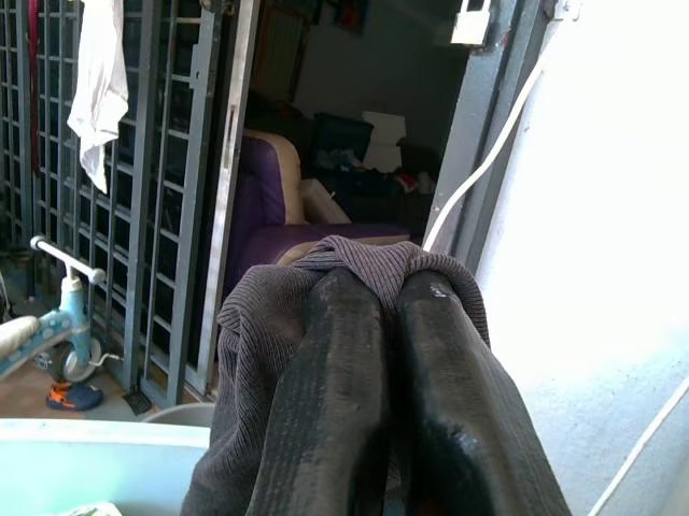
Please estimate how far the surface at (x=230, y=38) lies from the surface at (x=124, y=377). I need it in m. Around 1.036 meters.
Which one's further back, the surface at (x=230, y=38) or the surface at (x=67, y=448)? The surface at (x=230, y=38).
For the surface at (x=100, y=65) and the surface at (x=165, y=391), which is farther from the camera? The surface at (x=165, y=391).
Estimate the distance between the camera and the surface at (x=177, y=65). I need it in m. Around 1.134 meters.
please estimate depth for the surface at (x=211, y=26)
I need it in m. Around 1.065 meters.
What distance is the surface at (x=124, y=377) from the camera at in m? Around 1.343 meters.
